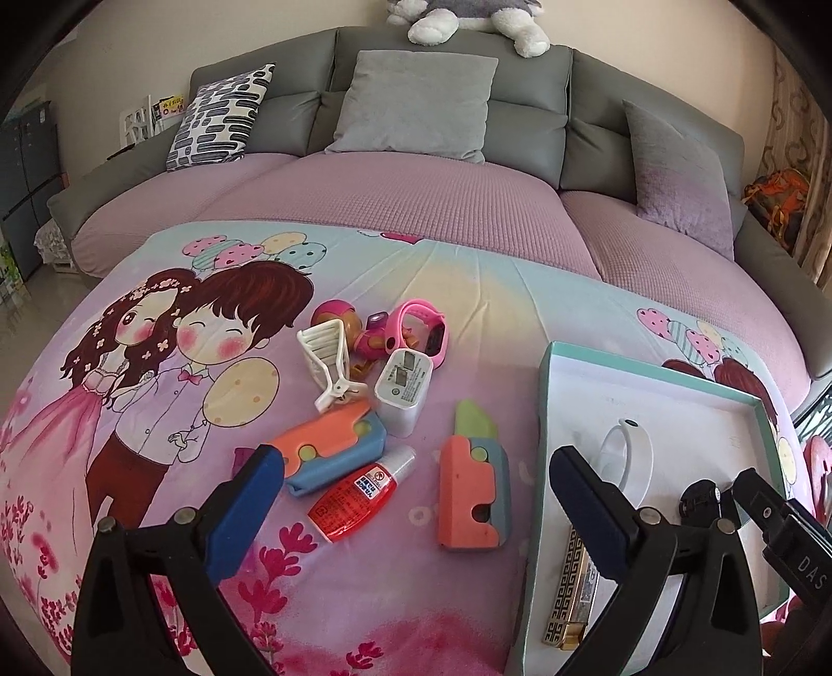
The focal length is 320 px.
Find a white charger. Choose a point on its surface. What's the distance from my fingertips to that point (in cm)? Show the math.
Where the fingertips would meet: at (413, 441), depth ≈ 13.1 cm
White charger: at (403, 389), depth ≈ 18.5 cm
Ahead = object depth - fingertip depth = 18.5 - 13.1 = 5.4 cm
Right of the fingertips ≈ -0.6 cm
Down from the fingertips ≈ -1.7 cm
Total distance = √(ahead² + right² + down²) = √(5.4² + (-0.6)² + (-1.7)²) = 5.7 cm
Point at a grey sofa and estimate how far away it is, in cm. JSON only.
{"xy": [525, 133], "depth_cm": 69.3}
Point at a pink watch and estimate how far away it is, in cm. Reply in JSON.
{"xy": [421, 332], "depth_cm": 25.8}
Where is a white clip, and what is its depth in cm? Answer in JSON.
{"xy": [329, 359], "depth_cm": 19.1}
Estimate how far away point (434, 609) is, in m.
0.133
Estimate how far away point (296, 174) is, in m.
0.568
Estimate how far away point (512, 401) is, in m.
0.226
